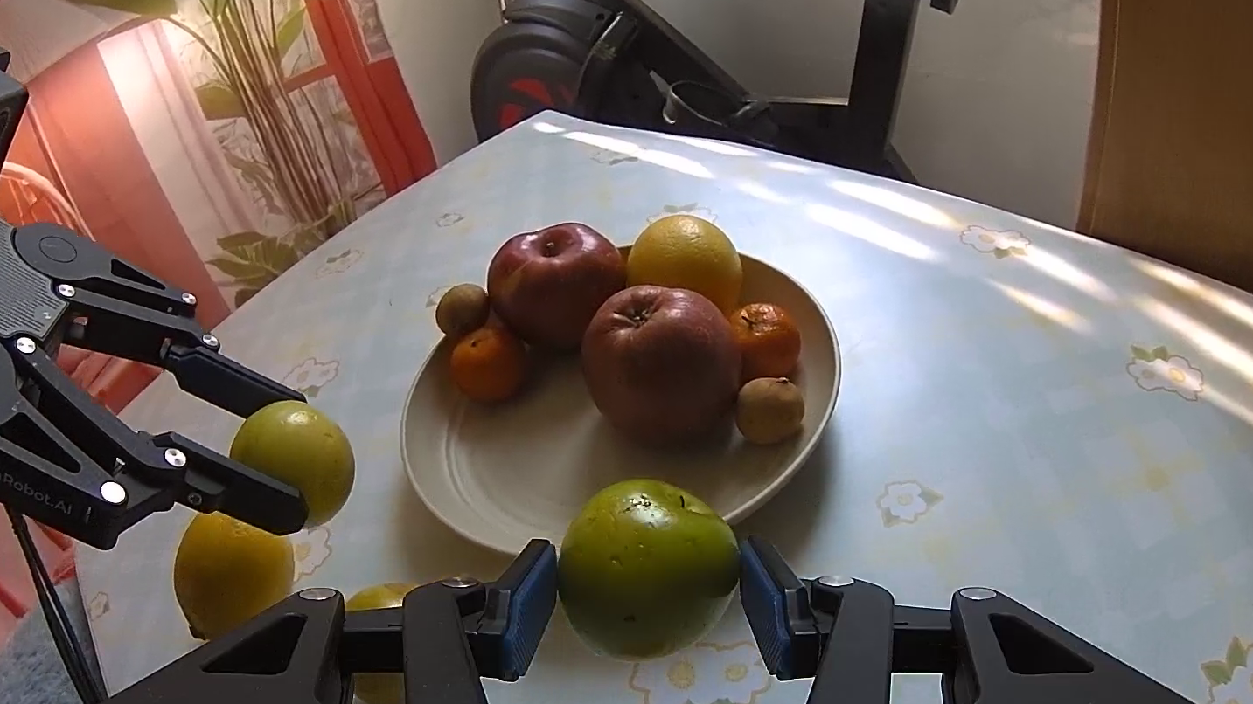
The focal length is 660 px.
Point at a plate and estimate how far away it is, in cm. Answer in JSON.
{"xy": [511, 473], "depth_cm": 28.2}
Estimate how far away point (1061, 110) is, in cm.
79.5
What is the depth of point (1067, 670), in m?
0.064
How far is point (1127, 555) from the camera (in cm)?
19.4
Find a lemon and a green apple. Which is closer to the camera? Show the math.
Lemon: pixel (685, 252), depth ≈ 29.3 cm
Green apple: pixel (646, 563), depth ≈ 13.6 cm
Comparison: 13.6 < 29.3
Answer: green apple
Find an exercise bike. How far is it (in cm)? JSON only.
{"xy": [579, 44], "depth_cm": 91.0}
